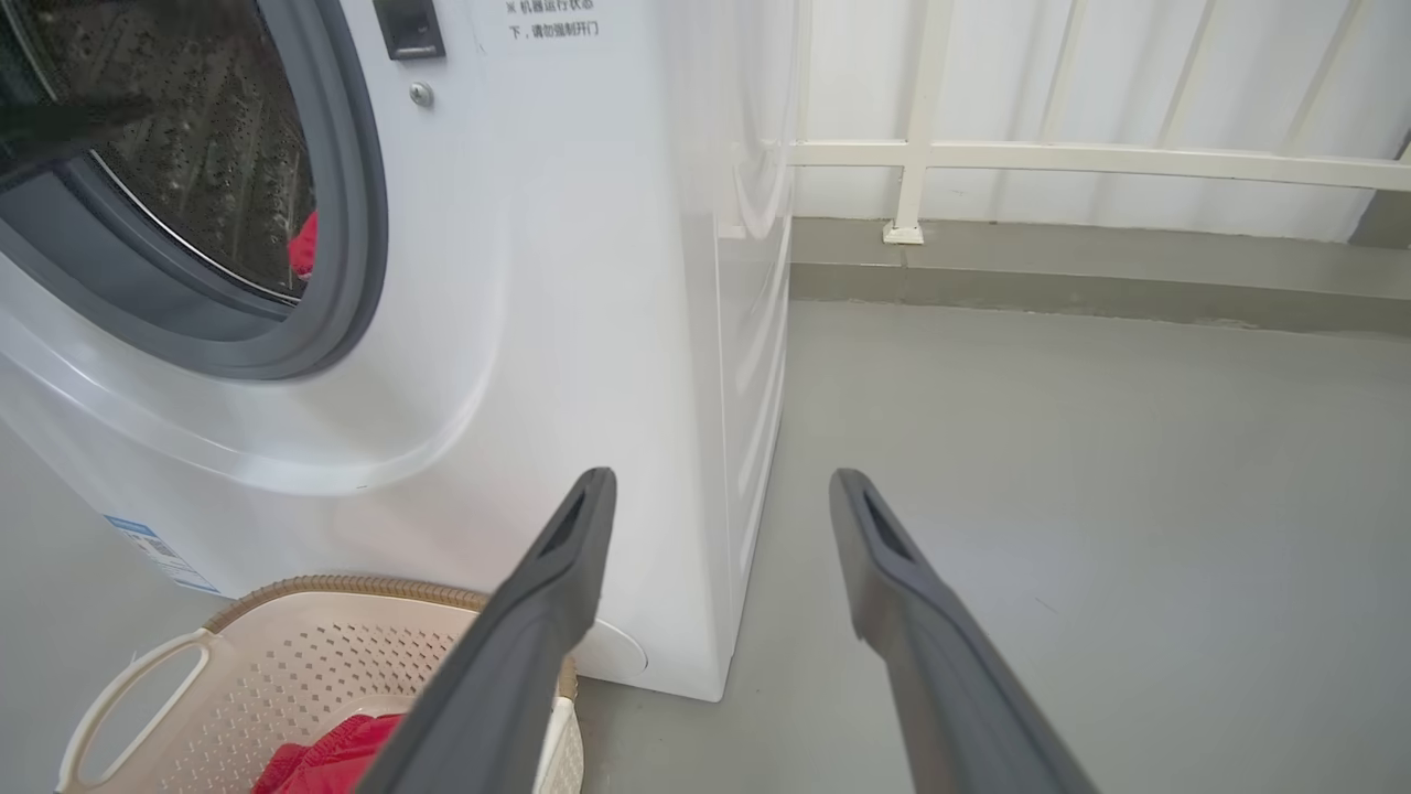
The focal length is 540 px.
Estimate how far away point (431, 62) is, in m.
0.195
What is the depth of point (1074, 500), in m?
0.626
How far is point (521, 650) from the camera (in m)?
0.069
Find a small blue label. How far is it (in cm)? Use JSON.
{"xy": [155, 551], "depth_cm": 52.0}
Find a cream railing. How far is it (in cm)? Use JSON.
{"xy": [1047, 156], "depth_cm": 92.4}
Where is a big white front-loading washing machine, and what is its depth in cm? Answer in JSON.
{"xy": [617, 332], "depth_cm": 23.0}
